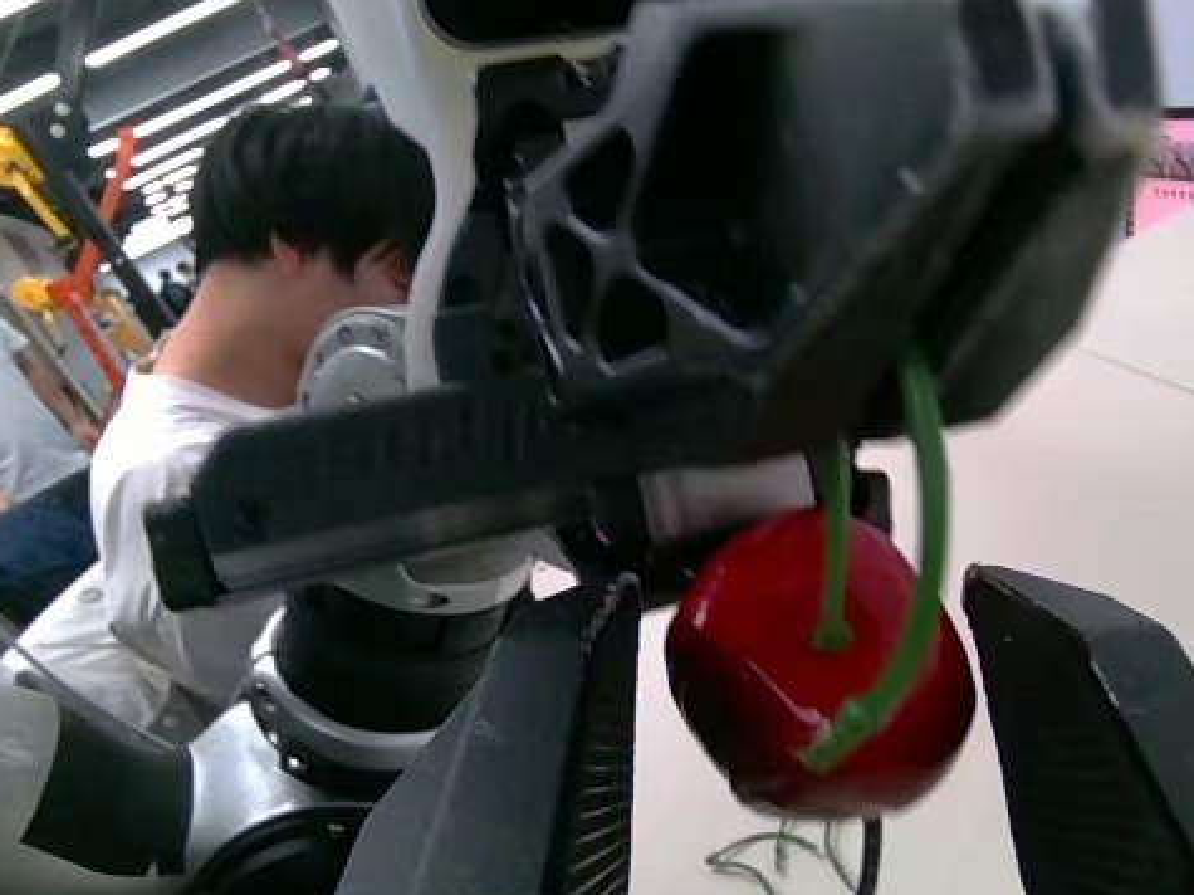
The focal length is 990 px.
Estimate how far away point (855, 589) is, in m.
0.088
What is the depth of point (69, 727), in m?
0.258
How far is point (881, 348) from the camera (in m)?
0.062
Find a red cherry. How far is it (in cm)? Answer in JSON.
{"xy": [757, 695], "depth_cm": 8.5}
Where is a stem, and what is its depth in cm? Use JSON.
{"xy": [863, 715], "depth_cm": 8.2}
